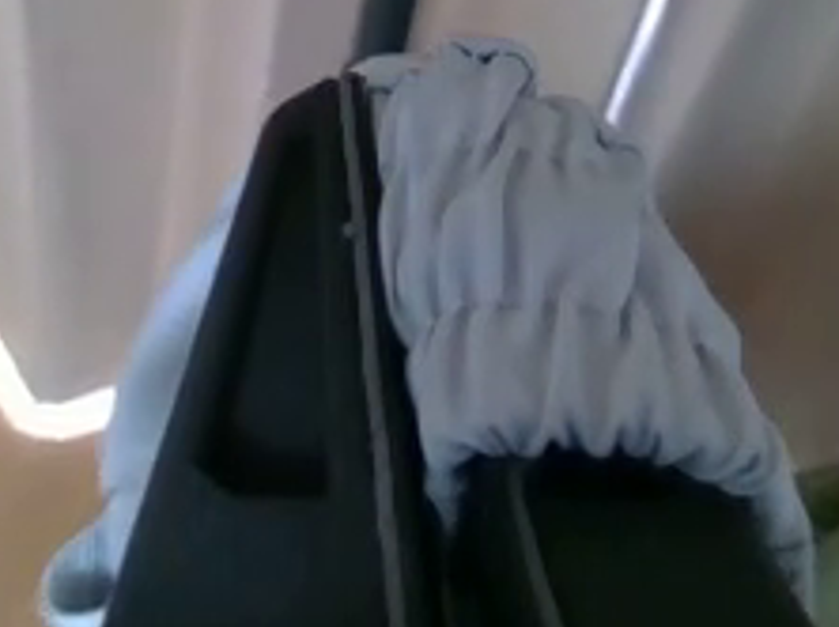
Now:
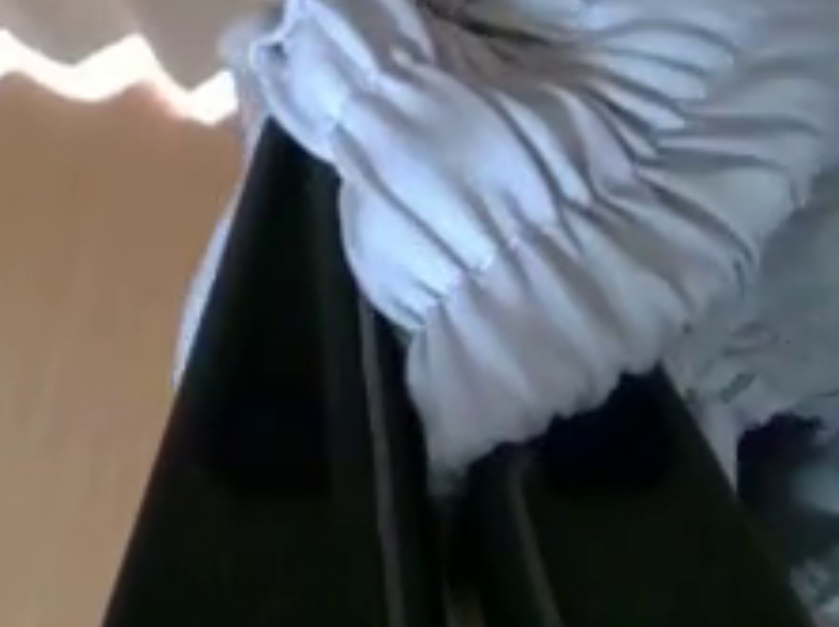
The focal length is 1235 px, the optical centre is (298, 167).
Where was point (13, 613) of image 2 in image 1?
out of view
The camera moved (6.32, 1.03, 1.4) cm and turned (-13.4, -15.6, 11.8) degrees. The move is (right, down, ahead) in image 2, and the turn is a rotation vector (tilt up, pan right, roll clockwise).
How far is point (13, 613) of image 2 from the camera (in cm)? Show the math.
In image 1: out of view, so can't triangulate
Depth ~ 121.0 cm
